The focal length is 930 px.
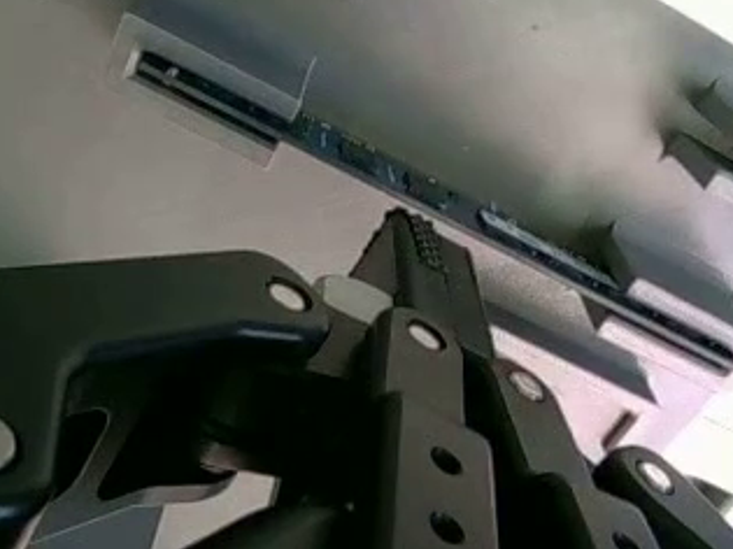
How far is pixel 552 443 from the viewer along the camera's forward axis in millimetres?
116

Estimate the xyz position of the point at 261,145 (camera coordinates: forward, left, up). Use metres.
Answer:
(0.174, 0.020, 0.024)

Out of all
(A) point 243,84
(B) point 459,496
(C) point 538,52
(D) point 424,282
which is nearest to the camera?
(B) point 459,496

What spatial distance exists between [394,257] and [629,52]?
0.075 m

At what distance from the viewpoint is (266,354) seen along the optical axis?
0.111 metres

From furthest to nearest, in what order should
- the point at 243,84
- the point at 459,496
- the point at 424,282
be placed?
the point at 243,84
the point at 424,282
the point at 459,496

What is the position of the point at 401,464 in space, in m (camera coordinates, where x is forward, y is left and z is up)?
(0.091, -0.003, -0.019)

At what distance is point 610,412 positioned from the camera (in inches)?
8.53

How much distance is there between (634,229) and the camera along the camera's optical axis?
20.7 cm

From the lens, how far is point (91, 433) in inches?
3.94

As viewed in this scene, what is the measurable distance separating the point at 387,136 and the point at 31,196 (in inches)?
3.16

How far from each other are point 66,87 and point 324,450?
4.60 inches

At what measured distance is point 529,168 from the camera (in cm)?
20.2

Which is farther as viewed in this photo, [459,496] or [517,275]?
[517,275]

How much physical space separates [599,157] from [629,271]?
0.027 metres

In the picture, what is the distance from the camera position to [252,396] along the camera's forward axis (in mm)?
111

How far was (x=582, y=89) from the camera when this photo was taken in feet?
0.638

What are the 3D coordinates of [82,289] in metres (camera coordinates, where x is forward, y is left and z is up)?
(0.100, 0.031, -0.002)

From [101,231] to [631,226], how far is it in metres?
0.119

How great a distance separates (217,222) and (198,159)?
0.049 feet

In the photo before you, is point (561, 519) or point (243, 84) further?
point (243, 84)

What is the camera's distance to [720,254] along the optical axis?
0.691 ft
